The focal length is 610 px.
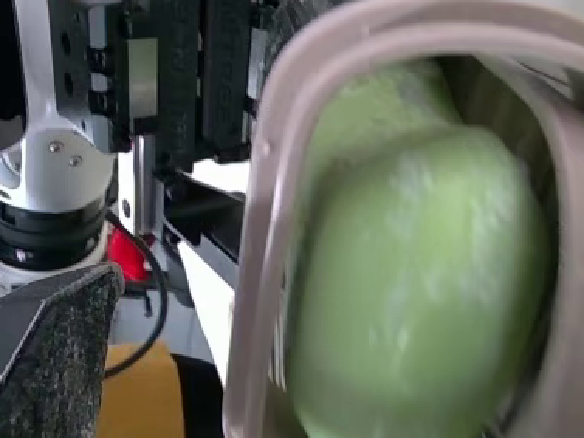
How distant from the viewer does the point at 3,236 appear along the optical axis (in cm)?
25.9

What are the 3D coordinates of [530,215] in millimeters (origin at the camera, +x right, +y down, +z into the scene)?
(24, 0, 62)

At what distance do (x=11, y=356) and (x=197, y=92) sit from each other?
0.095m

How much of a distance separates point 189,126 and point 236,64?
0.73 inches

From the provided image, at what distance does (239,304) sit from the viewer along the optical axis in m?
0.070

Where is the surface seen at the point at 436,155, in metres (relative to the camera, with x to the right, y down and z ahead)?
(0.015, -0.007, 0.064)

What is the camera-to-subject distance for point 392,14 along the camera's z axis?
2.48 inches

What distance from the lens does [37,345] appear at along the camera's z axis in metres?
0.068

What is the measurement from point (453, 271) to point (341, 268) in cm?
1.2

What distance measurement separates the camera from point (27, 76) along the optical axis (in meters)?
0.143

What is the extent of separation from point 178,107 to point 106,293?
0.207ft

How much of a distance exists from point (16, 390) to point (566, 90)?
0.068 meters

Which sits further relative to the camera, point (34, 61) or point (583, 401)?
point (34, 61)

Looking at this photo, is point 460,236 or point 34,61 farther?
point 34,61

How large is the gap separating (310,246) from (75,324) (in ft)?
0.114

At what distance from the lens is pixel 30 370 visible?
0.065m

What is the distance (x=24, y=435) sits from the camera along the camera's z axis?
63 mm

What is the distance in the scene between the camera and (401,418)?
2.46 inches

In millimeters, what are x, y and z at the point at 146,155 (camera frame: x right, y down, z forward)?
(-36, -15, 147)

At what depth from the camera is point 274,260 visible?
0.067m

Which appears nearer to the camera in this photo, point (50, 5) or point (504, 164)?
point (504, 164)
